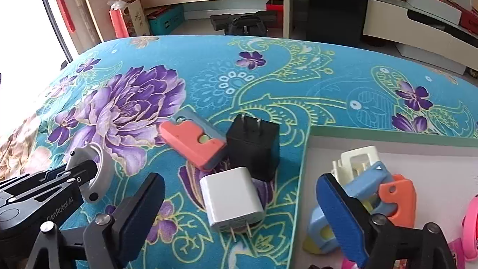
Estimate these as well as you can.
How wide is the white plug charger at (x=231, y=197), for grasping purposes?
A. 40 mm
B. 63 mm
A
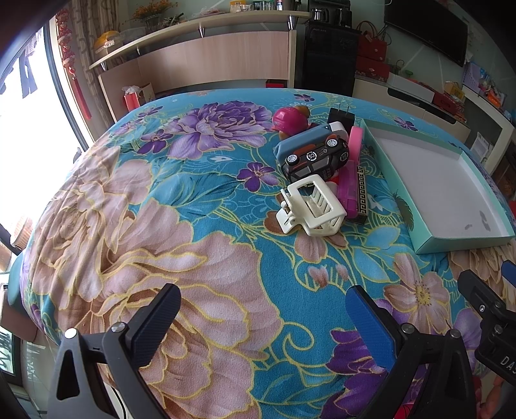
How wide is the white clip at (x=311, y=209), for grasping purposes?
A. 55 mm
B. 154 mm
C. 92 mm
A
